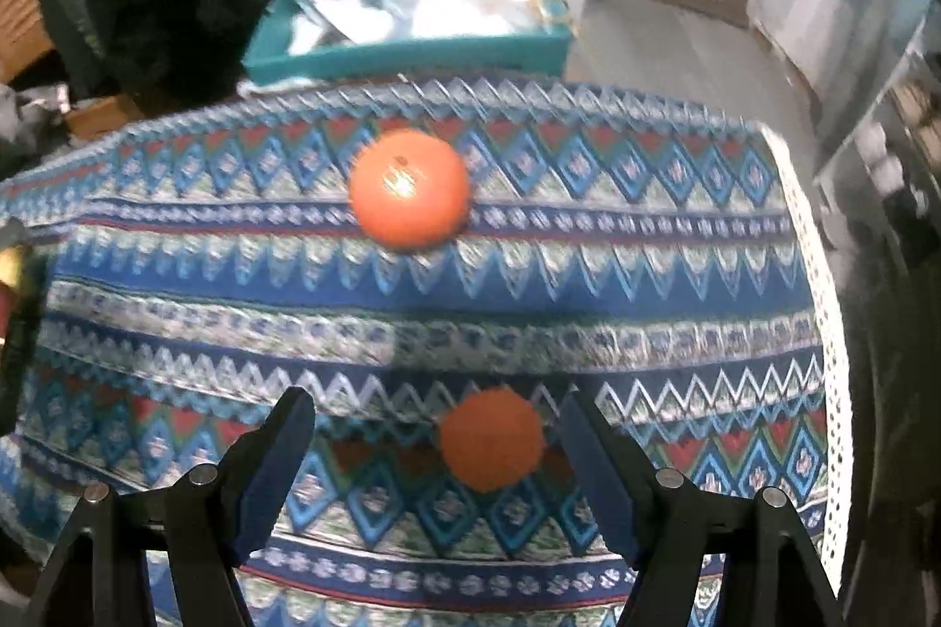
* **range to the small orange at (410, 182):** 7.6 inches
* **the small orange at (410, 182) width, estimated:** 2.5 inches
